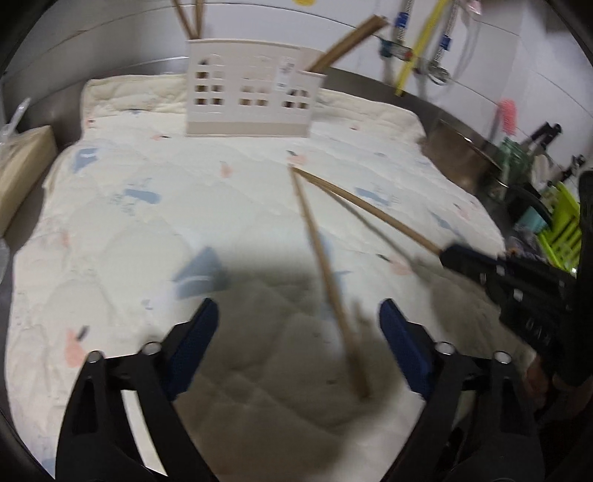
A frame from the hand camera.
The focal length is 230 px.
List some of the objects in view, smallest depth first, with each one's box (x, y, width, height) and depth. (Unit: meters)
- white quilted mat: [6, 75, 517, 407], 0.165 m
- white plastic basket: [186, 39, 139, 97], 0.241 m

